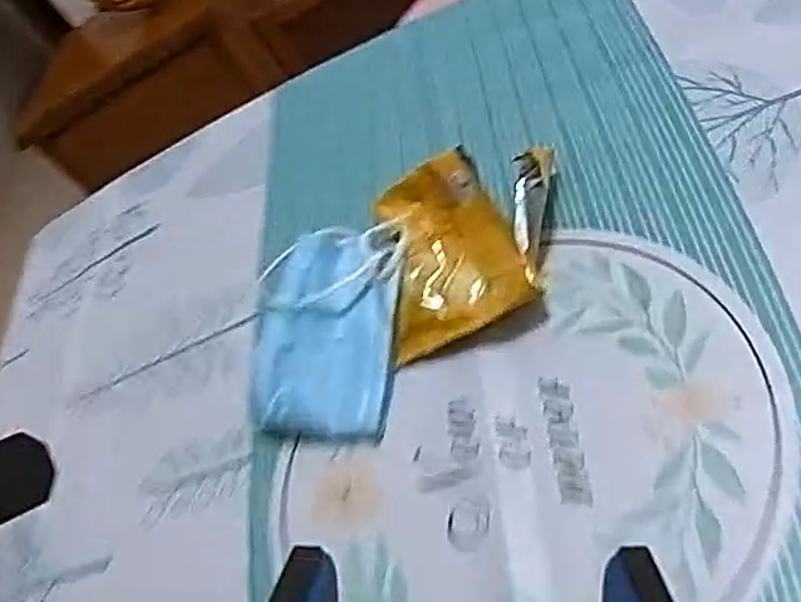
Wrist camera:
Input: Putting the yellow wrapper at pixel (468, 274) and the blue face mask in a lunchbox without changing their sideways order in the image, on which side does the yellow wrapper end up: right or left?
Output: right
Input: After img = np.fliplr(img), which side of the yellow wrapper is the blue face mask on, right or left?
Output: right
